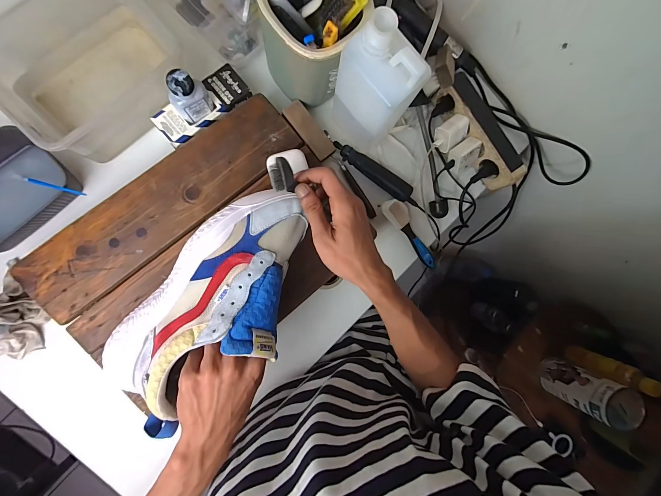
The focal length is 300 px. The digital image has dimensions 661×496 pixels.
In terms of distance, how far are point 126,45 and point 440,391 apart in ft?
2.110

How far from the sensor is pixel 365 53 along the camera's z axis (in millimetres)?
312

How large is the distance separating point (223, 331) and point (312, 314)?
220 millimetres

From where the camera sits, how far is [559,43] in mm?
424

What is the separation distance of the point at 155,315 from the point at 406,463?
28.8 centimetres

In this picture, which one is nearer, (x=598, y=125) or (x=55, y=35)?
(x=55, y=35)

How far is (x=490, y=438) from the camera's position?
0.916 feet

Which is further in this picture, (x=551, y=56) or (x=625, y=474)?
(x=625, y=474)

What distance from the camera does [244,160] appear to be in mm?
436

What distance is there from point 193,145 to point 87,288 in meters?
0.242

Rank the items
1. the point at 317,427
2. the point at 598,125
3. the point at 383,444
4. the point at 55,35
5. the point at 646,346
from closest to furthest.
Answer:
the point at 383,444, the point at 317,427, the point at 55,35, the point at 598,125, the point at 646,346

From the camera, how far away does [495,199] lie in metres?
0.763

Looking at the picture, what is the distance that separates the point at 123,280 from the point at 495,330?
108.3 centimetres

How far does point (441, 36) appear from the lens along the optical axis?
0.490m

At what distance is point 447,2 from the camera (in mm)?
498

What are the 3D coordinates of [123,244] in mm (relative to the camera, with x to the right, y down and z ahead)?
(-285, -4, 409)

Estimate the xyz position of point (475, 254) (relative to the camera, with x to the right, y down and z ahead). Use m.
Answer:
(0.513, 0.021, 1.045)

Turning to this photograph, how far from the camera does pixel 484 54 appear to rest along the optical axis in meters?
0.505

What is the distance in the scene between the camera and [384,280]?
338 millimetres

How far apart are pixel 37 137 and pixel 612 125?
1001 millimetres

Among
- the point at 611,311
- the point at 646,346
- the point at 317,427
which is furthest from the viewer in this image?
the point at 611,311

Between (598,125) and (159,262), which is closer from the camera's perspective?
(159,262)

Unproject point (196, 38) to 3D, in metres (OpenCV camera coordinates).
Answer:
(-0.200, -0.314, 0.441)
